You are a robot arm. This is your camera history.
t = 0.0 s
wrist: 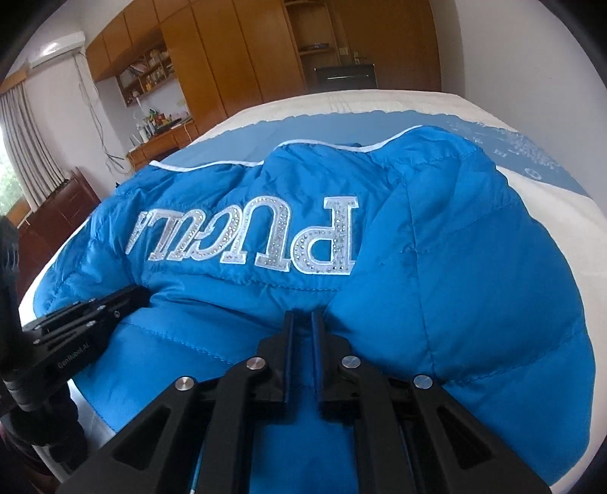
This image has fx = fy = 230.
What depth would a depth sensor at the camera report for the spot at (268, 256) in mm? 135 mm or so.
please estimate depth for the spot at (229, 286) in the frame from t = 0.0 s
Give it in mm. It's 132 mm away.
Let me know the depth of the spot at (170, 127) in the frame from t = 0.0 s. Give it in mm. 2054 mm or so.
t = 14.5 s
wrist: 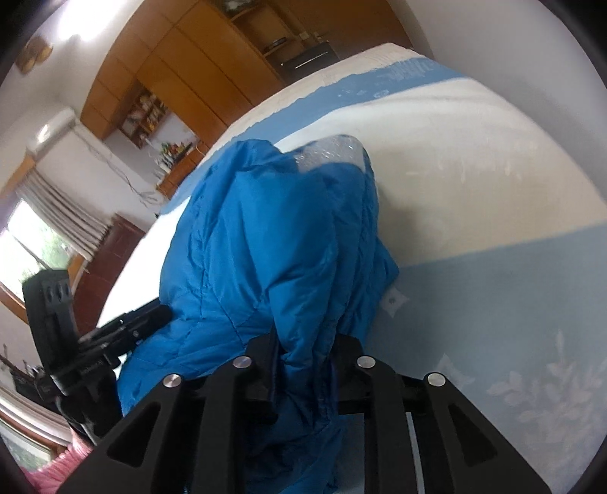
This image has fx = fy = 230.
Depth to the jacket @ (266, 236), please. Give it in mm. I'd estimate 105 mm.
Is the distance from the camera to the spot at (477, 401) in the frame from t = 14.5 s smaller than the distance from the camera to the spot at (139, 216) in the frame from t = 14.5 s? Yep.
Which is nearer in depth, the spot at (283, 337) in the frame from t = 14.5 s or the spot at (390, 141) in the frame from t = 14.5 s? the spot at (283, 337) in the frame from t = 14.5 s
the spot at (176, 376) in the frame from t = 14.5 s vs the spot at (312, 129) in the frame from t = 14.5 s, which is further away I'd go with the spot at (312, 129) in the frame from t = 14.5 s.
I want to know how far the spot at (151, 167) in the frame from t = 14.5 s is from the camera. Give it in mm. Depth: 2690 mm.
